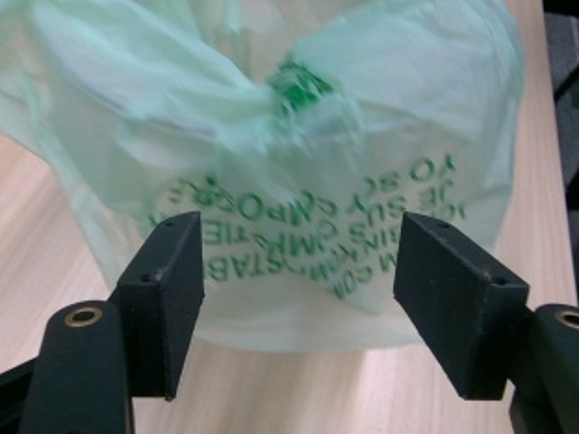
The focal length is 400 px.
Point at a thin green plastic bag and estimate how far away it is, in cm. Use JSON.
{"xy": [301, 114], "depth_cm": 12.3}
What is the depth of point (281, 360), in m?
0.230
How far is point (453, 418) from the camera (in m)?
0.216
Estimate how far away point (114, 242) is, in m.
0.164
